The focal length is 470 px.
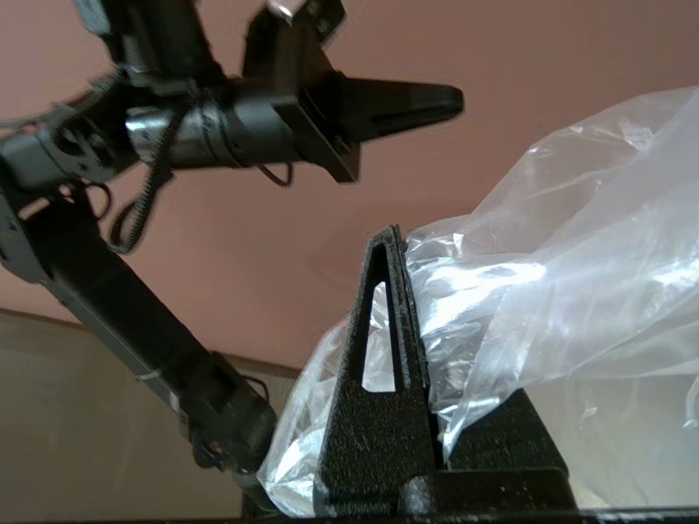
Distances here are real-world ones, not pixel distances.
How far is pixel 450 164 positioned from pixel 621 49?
0.260m

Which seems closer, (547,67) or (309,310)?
(547,67)

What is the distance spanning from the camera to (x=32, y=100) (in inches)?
23.83

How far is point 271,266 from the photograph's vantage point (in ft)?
2.366

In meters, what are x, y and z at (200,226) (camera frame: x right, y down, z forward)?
(-0.214, -0.050, 0.683)

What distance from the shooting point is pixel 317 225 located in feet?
2.268

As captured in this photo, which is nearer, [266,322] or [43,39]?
[43,39]

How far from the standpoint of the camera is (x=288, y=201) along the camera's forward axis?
668 mm

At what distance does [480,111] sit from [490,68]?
0.055 m

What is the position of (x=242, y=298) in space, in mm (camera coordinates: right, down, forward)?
(-169, 58, 748)

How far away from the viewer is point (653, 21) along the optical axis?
1.897 feet

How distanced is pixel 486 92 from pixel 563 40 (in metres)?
0.111

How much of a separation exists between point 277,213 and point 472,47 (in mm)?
337

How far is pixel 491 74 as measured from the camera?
1.961 ft

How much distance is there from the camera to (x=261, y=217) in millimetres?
680

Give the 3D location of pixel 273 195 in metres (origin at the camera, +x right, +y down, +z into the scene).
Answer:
(-0.108, -0.093, 0.665)

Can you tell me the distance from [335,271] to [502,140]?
0.308 meters

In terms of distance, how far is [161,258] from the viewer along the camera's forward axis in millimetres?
701

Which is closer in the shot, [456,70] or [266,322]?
[456,70]

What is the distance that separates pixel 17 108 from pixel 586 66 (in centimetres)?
72.7

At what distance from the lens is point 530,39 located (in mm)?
579
